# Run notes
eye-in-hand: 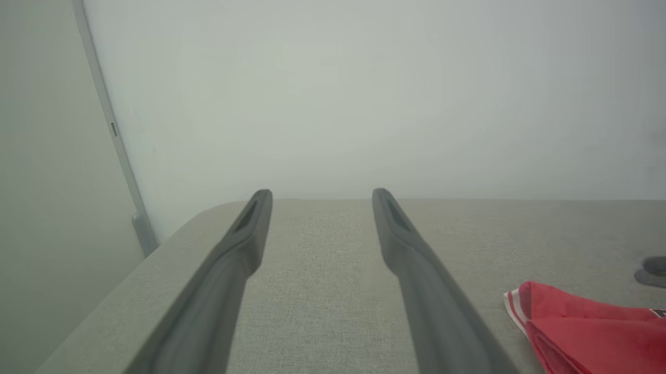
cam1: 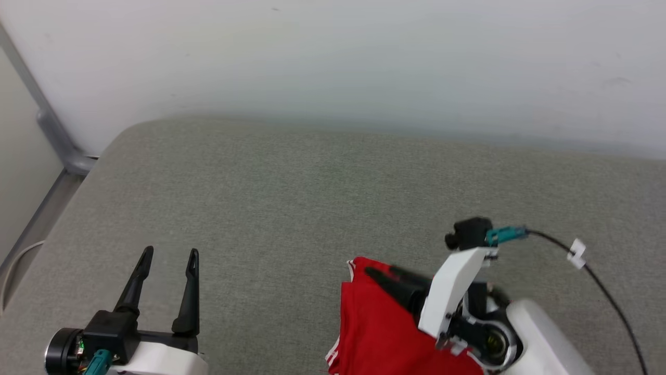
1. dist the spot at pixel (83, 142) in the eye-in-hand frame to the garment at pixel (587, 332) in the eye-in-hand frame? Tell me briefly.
I get 96.5 centimeters.
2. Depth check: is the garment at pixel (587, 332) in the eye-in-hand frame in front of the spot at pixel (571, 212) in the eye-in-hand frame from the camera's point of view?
Yes.
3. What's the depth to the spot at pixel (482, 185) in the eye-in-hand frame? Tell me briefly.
Around 67.6 centimeters.
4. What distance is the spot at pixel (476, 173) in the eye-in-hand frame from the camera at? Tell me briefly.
It's 66.5 centimeters away.
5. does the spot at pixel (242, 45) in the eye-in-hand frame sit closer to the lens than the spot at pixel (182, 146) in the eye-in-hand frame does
Yes.
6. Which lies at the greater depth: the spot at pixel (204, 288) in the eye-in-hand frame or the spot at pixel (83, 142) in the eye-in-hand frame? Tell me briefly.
The spot at pixel (83, 142) in the eye-in-hand frame is more distant.
